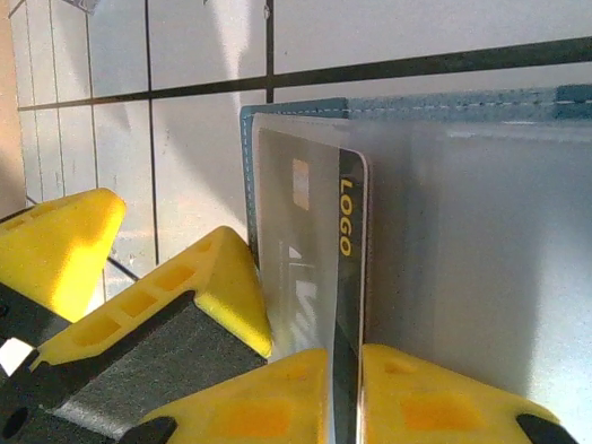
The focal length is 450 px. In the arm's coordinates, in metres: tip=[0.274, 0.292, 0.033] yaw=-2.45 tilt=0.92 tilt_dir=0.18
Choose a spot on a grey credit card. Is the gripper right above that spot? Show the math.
Grey credit card: pixel (311, 184)
Where the gripper would land: (344, 369)
Offset right in the image ≈ -0.016 m
Offset up in the image ≈ 0.039 m
Image right, in the arm's axes = (cos(yaw), sin(yaw)) = (cos(-2.45), sin(-2.45)) = (-0.770, -0.638)
Image up, in the arm's axes = (-sin(yaw), cos(yaw)) = (0.638, -0.770)
Move = offset right · image right + offset up · image up = -0.016 · (-0.770, -0.638) + 0.039 · (0.638, -0.770) = (0.037, -0.020) m
New position = tip + move = (0.274, 0.292) + (0.037, -0.020) = (0.311, 0.272) m
Length of the move = √(0.037² + (-0.020)²) = 0.042 m
Lined up (within 0.02 m)? 0.042 ≥ 0.02, so no
